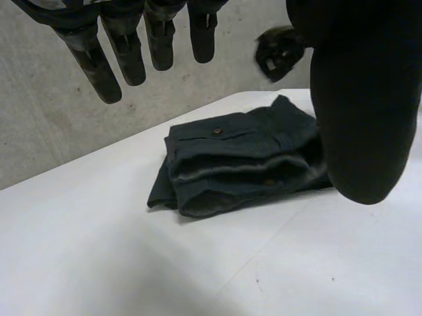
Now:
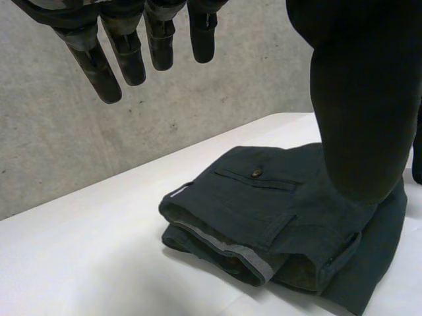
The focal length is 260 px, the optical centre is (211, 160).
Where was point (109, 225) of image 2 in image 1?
[55, 222]
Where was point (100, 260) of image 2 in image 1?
[43, 266]
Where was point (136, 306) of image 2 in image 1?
out of view
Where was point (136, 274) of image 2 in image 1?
[86, 281]
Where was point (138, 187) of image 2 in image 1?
[92, 176]
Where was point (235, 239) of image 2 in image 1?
moved
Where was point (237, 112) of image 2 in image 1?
[199, 90]
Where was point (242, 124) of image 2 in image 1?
[206, 104]
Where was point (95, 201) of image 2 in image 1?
[40, 195]
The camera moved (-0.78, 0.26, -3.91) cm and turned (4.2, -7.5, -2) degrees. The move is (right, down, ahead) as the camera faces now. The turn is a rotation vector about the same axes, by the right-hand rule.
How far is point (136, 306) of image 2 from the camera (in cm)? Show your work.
In image 1: out of view, so can't triangulate
Estimated depth ≈ 25.0 cm
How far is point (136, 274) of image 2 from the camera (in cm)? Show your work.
In image 1: (86, 281)
Lens distortion: small
Corrected for the turn = (86, 281) rotated by (-4.2, 7.5, 2) degrees = (118, 294)
Disparity in y = 294 - 274 = 20 px
Pixels from centre = 294 - 160 = 134 px
Depth = (focal length * move down - pixels from centre * move ahead) / disparity = (260 * 0.26 - 134 * (-3.91)) / 20 = (67.6 - (-523.94)) / 20 = 591.54 / 20 = 29.6 cm
